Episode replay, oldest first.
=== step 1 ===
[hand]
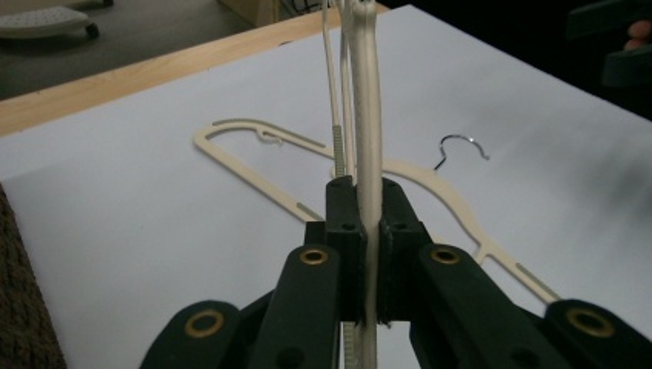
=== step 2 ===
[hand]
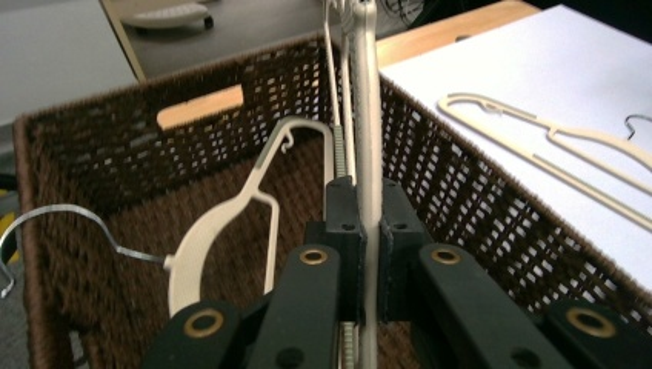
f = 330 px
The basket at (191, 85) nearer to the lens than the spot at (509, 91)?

Yes

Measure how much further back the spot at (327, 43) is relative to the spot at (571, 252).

~12.8 centimetres

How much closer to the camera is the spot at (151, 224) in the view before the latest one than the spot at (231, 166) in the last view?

9.0 centimetres

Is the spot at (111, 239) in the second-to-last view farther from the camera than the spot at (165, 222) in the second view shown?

No

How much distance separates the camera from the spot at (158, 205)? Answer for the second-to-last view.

~28.5 centimetres

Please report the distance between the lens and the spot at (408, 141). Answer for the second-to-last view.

~36.3 centimetres

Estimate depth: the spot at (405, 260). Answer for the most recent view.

~8.1 centimetres

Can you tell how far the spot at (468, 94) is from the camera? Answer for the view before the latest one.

~43.0 centimetres

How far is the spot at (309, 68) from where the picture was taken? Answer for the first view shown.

~43.8 centimetres

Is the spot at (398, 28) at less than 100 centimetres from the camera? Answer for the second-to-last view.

Yes

